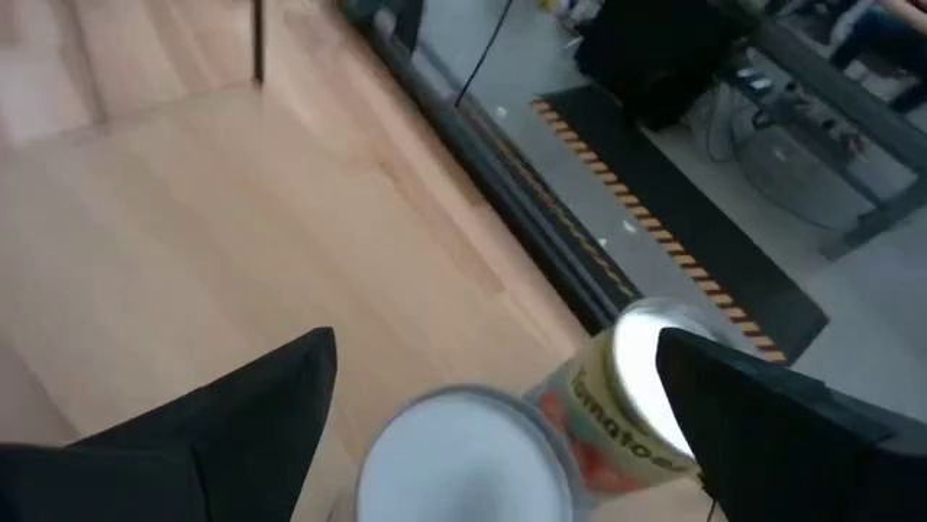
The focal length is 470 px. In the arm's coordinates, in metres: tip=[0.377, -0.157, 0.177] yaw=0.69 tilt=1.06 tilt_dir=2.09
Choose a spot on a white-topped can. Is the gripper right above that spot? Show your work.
White-topped can: at (461, 457)
Going straight down, the gripper lands at: (448, 415)
Gap right in the picture ≈ 0.004 m
Gap up in the picture ≈ -0.012 m
Picture right, in the arm's axes = (cos(yaw), sin(yaw)) = (cos(0.69), sin(0.69)) = (0.771, 0.637)
Picture up, in the arm's axes = (-sin(yaw), cos(yaw)) = (-0.637, 0.771)
Move = gap right · picture right + gap up · picture up = 0.004 · (0.771, 0.637) + (-0.012) · (-0.637, 0.771) = (0.011, -0.007) m
Goal = tip + move = (0.377, -0.157) + (0.011, -0.007) = (0.388, -0.164) m
Distance to move = √(0.011² + (-0.007)²) = 0.013 m
Lined up (within 0.02 m)? 0.013 < 0.02, so yes
